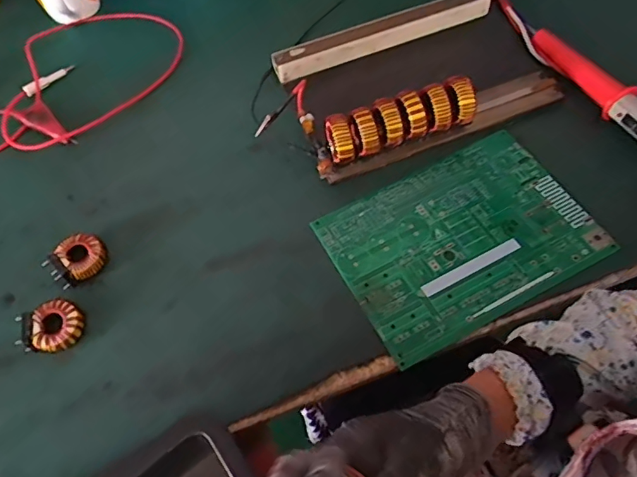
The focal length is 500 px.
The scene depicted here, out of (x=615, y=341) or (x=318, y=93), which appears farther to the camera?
(x=318, y=93)

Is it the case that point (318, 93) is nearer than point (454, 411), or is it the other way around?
point (454, 411)

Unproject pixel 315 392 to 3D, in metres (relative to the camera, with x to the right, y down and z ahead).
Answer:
(-0.002, 0.138, 0.448)

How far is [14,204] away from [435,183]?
18.81 inches

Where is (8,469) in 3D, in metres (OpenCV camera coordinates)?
(-0.266, 0.199, 0.430)

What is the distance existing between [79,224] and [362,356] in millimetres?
342

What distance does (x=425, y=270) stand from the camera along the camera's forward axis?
492mm

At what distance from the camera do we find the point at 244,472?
14.91 inches

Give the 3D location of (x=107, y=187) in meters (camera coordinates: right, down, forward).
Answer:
(-0.239, -0.058, 0.566)

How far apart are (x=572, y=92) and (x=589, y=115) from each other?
0.110 feet

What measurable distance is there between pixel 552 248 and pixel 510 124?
16.8 cm

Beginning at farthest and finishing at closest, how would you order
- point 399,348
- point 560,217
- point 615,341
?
1. point 560,217
2. point 399,348
3. point 615,341

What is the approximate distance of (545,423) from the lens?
0.338 m

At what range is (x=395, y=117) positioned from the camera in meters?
0.516

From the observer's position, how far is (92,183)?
574 millimetres

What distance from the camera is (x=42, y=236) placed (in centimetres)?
55.0

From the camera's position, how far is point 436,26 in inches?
25.64

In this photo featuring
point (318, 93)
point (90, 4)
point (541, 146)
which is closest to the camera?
point (541, 146)

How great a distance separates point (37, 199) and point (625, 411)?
2.012ft

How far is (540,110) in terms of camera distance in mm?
573

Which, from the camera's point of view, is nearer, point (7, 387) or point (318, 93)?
point (7, 387)

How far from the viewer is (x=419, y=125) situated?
0.521m

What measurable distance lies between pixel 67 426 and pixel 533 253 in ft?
1.526
